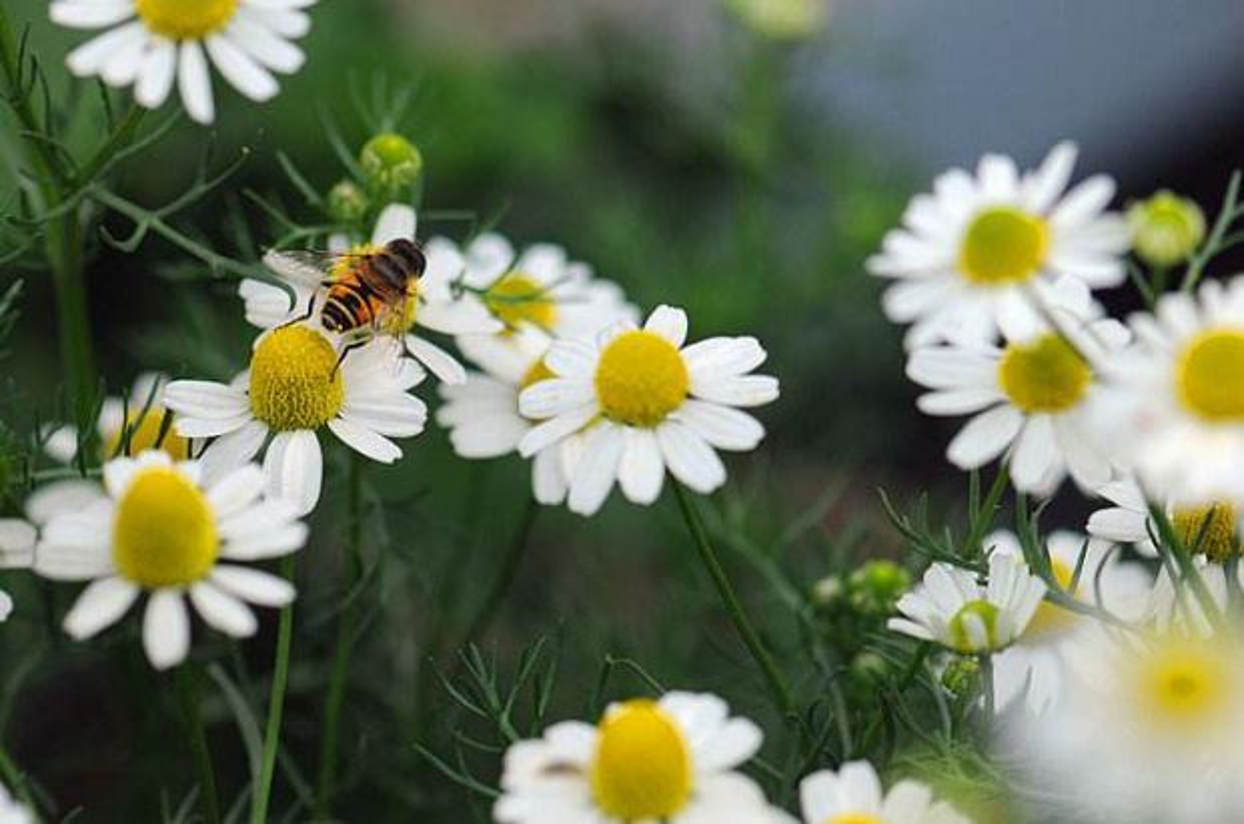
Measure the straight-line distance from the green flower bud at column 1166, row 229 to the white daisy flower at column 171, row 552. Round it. 10 centimeters
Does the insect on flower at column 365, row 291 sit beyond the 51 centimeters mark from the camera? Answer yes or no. no
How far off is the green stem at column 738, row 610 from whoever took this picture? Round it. 24 centimeters
